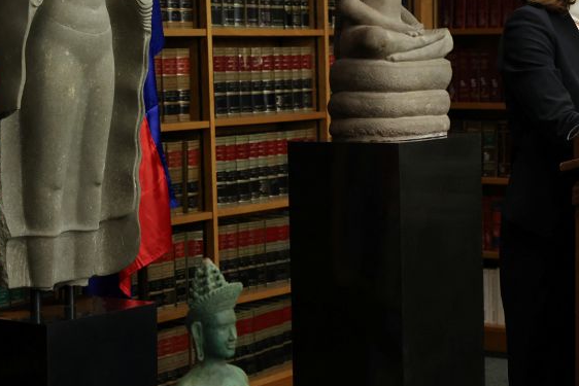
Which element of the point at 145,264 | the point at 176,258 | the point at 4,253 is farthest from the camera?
the point at 176,258

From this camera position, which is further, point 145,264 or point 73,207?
point 145,264

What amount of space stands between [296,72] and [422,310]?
1.75m

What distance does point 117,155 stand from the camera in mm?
3148

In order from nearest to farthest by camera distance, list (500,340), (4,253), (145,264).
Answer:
(4,253) → (145,264) → (500,340)

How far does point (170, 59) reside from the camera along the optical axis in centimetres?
478

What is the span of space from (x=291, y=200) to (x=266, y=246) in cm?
126

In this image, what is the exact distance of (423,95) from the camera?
3.83 meters

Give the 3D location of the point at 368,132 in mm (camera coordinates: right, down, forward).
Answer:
(231, -178, 3785)

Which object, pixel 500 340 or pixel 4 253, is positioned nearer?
pixel 4 253

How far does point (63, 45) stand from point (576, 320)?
129 cm

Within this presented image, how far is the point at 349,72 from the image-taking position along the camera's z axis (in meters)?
3.80

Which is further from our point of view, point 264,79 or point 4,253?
point 264,79

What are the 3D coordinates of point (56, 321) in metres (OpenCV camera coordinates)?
(-0.52, 0.29, 2.93)

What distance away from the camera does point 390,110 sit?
3.76m

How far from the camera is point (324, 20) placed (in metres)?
5.33

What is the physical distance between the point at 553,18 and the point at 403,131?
1165mm

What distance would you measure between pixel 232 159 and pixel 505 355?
1743 millimetres

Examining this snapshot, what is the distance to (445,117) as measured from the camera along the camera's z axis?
395cm

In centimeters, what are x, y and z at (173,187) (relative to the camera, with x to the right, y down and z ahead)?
(-43, -2, 480)

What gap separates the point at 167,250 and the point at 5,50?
3.96 ft

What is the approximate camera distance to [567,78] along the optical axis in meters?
2.62

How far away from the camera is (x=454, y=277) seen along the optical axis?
3927mm
